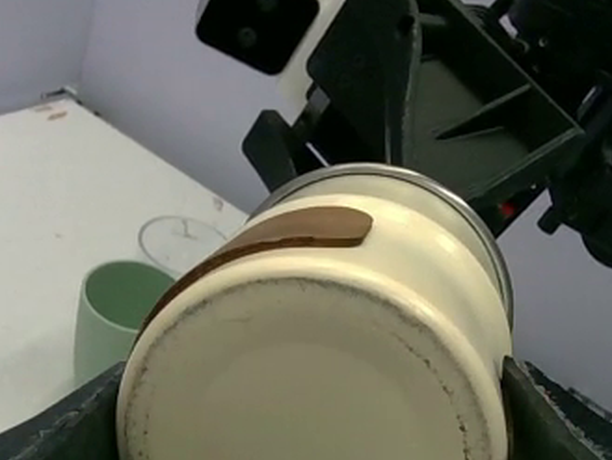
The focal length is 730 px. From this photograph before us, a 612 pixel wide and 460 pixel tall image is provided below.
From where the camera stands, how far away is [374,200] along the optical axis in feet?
0.477

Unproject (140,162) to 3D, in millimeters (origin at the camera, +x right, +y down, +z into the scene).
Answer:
(-195, -78, 886)

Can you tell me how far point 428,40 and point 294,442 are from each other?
0.165 m

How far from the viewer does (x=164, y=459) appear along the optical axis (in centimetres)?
11.8

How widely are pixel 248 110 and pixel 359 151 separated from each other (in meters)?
0.624

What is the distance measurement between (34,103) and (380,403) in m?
0.920

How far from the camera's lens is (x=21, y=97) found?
923mm

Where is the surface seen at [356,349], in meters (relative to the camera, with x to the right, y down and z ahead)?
(0.008, 0.018, 0.107)

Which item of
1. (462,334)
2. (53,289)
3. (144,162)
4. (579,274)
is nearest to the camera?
(462,334)

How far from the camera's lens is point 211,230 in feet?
2.661

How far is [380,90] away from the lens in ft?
0.856

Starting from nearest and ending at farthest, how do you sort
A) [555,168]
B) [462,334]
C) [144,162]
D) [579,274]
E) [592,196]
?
1. [462,334]
2. [555,168]
3. [592,196]
4. [579,274]
5. [144,162]

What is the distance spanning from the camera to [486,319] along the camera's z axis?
128 mm

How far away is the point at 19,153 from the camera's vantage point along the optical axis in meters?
0.814

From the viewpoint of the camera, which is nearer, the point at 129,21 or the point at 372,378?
the point at 372,378

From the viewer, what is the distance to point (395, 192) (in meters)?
0.160

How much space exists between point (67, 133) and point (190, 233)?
0.218 metres

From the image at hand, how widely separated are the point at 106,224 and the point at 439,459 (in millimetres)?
696

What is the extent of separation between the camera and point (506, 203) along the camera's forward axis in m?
0.241

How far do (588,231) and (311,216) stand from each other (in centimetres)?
24.7

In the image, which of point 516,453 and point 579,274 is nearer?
point 516,453

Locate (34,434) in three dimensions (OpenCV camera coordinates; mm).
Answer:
(-39, 29, 104)

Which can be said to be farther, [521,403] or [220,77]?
[220,77]
